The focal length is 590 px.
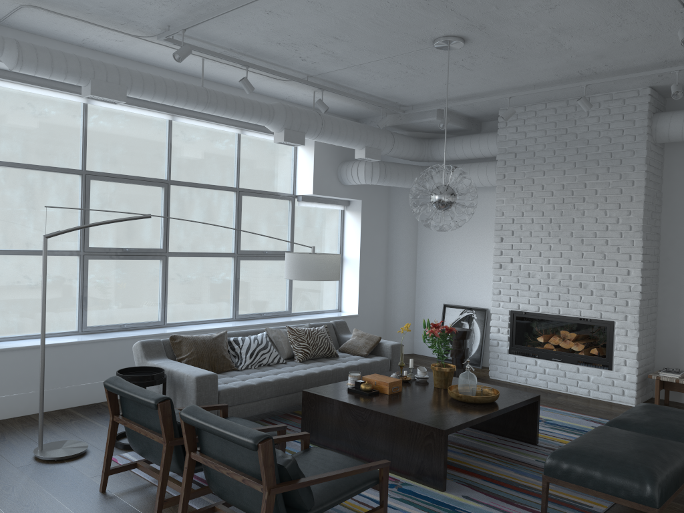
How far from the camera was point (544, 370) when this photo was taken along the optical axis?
21.8 feet

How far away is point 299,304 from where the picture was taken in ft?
95.9

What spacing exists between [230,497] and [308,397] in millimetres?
1664

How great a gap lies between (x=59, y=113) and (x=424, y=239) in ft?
52.6

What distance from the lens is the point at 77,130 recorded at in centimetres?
2032

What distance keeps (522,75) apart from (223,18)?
2.89m

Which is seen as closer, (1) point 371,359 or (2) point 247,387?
(2) point 247,387

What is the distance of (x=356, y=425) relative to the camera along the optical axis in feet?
13.8

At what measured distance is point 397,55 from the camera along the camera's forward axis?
5213 millimetres

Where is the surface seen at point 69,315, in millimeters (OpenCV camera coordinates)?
(-8797, 1911, 19145)

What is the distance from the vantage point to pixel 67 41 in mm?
5127

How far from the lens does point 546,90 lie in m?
5.91

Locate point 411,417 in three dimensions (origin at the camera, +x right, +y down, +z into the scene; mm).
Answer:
(462, 1074, 3960)

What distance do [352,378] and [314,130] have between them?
115 inches

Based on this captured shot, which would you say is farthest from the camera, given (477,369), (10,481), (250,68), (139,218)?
(477,369)

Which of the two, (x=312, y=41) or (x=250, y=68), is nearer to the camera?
(x=312, y=41)

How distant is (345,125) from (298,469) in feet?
15.3

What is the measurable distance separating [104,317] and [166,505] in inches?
715

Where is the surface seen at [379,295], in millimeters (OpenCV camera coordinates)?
(540, 559, 8472)

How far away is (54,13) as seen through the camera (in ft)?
14.7

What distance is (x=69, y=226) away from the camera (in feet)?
62.7

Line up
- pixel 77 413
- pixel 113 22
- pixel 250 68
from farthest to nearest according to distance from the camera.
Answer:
pixel 250 68
pixel 77 413
pixel 113 22
